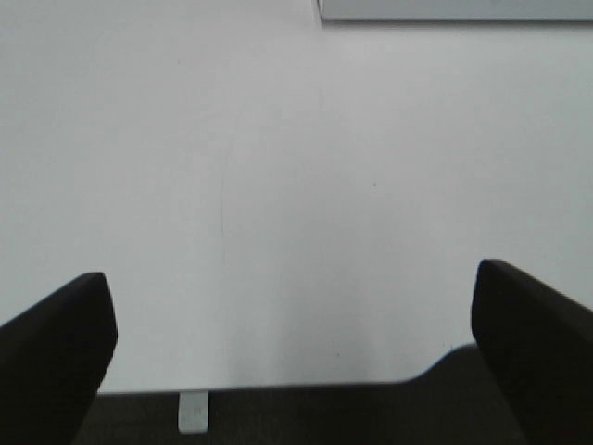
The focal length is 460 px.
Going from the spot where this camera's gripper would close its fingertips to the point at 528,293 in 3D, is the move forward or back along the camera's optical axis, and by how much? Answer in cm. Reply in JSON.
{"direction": "back", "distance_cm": 2.1}

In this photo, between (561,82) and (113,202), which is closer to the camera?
(113,202)

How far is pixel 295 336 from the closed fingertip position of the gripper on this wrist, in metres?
0.229

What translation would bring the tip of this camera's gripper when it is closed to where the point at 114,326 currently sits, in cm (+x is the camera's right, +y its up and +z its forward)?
(-4.8, -0.1, 0.1)

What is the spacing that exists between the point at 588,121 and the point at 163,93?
40.6 centimetres

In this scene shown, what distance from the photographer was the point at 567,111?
44.2cm

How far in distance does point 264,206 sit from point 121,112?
167mm

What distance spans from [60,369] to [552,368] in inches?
3.92

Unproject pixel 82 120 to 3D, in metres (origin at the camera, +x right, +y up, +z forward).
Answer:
(-0.196, 0.076, 0.426)

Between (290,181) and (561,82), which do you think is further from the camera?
(561,82)

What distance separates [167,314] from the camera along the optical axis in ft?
1.134

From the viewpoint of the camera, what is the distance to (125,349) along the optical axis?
1.092 feet

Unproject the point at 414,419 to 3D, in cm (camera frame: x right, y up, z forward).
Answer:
(8.2, -14.8, 31.5)

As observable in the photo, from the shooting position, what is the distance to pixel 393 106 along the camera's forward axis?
1.448ft

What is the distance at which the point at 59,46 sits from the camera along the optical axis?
46.5 centimetres

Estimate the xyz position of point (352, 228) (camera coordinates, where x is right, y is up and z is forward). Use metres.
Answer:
(0.048, -0.022, 0.382)

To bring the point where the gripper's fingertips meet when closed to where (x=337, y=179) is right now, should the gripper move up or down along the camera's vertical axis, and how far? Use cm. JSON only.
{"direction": "up", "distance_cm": 5.2}

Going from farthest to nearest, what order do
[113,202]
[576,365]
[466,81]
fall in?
1. [466,81]
2. [113,202]
3. [576,365]

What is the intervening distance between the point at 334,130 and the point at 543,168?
18.9cm

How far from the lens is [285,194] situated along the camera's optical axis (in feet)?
1.298

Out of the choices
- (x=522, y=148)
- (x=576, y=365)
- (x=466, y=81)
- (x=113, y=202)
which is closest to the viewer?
(x=576, y=365)

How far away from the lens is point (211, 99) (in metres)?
0.440

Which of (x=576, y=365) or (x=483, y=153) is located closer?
(x=576, y=365)

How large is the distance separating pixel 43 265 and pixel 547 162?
436 mm

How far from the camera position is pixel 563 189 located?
1.321 feet

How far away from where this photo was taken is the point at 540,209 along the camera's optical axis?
394mm

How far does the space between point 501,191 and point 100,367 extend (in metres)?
0.371
